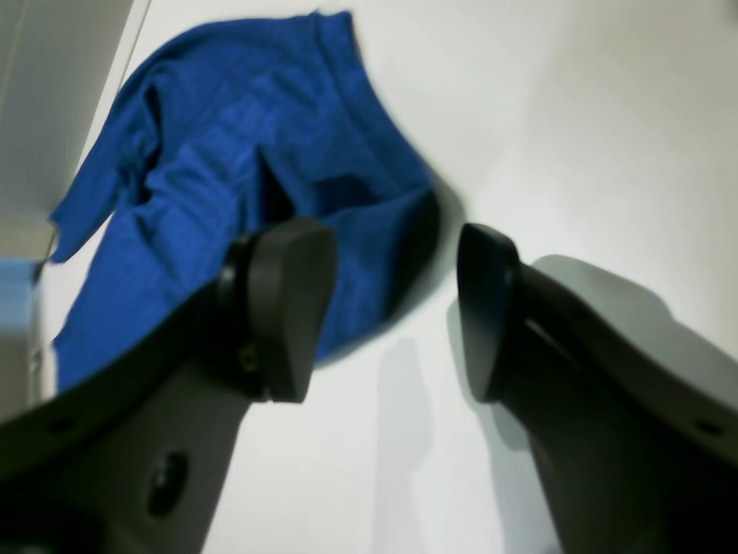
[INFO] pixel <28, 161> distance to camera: 660 millimetres
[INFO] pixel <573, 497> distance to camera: 70 millimetres
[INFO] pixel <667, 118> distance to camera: 111 millimetres
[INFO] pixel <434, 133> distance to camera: 170 millimetres
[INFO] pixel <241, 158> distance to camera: 280 millimetres
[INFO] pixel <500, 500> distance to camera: 130 millimetres
